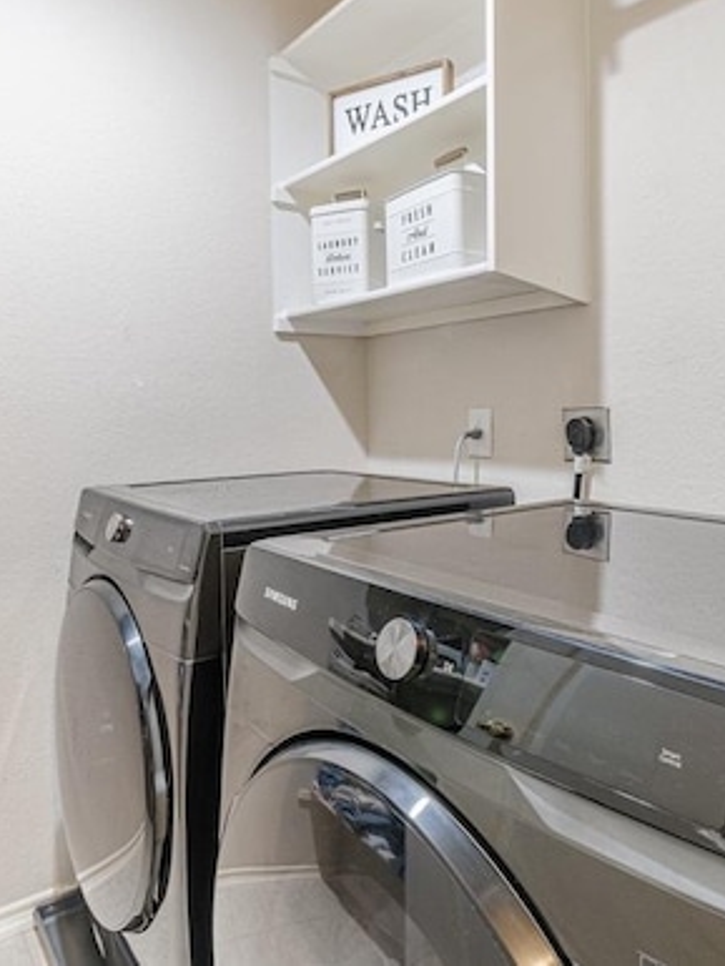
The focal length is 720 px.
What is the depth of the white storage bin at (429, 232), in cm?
141.8
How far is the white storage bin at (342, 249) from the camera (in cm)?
169.3
